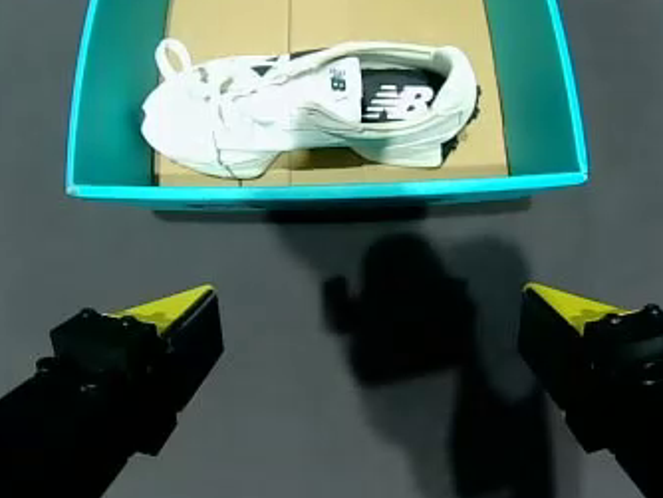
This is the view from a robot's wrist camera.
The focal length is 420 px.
[request] What's the camera's distance to the spot at pixel (x=556, y=249)?
[reply] 0.380 m
[request] Estimate the distance from the camera to the spot at pixel (x=308, y=209).
[reply] 0.380 m
[request] depth from camera for the spot at pixel (x=491, y=308)
[reply] 0.386 m
[request] So is the spot at pixel (x=362, y=443) further from the camera than 0.2 m, would you say? Return a boolean.
[reply] True
